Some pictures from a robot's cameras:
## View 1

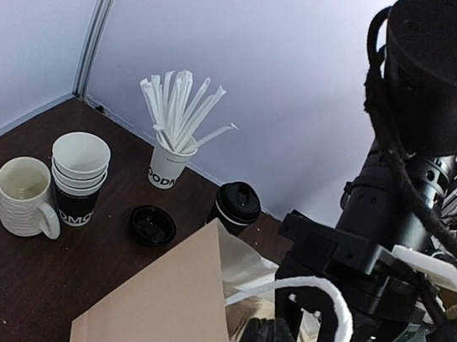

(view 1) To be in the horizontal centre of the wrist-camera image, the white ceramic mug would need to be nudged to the right.
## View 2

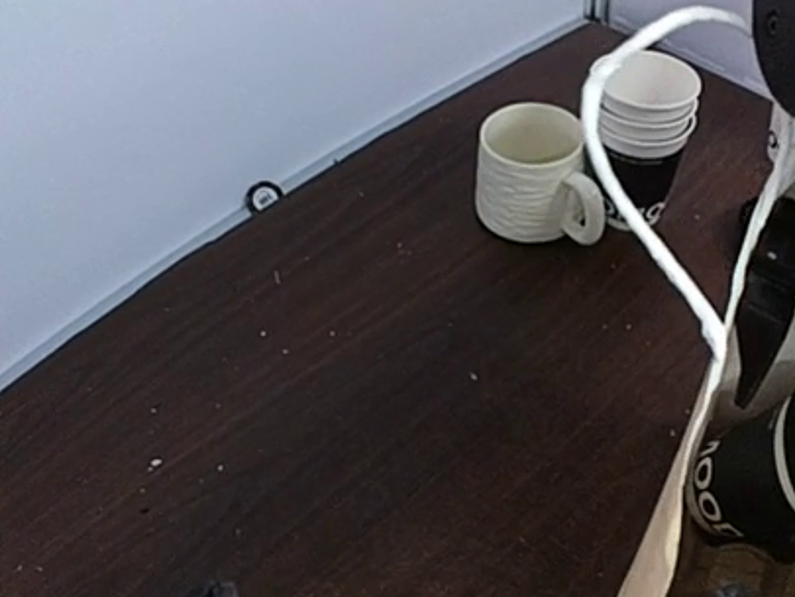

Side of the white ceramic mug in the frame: right.
